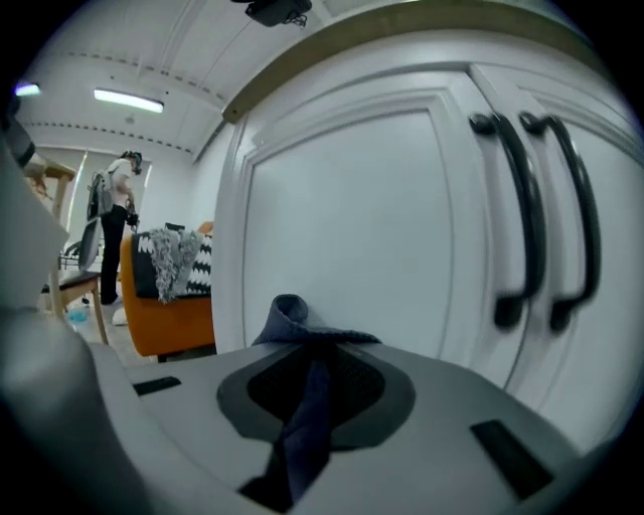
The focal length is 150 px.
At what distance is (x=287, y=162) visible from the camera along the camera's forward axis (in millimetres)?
129

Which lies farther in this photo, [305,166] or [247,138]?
[247,138]

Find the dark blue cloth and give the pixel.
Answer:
[290,313]

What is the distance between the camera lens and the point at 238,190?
17.2 cm

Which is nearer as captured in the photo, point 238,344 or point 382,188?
point 382,188

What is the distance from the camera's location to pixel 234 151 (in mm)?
190

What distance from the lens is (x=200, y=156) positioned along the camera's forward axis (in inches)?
97.36

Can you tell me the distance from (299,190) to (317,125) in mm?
65

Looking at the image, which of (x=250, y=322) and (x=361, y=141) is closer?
(x=361, y=141)

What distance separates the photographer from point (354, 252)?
0.095 meters

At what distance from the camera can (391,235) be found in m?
0.083

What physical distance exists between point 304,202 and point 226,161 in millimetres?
202

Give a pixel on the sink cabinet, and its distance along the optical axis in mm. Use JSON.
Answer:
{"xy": [352, 216], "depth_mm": 96}

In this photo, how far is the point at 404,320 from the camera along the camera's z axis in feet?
0.252

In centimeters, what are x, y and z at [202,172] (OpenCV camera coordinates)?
(-213.1, -156.7, 210.1)

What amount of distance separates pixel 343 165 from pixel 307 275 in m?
0.085

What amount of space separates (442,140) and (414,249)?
0.071m

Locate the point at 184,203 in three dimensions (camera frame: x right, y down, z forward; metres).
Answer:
(-2.996, -1.227, 2.556)

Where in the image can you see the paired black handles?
(529, 216)

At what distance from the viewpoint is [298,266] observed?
0.119 m
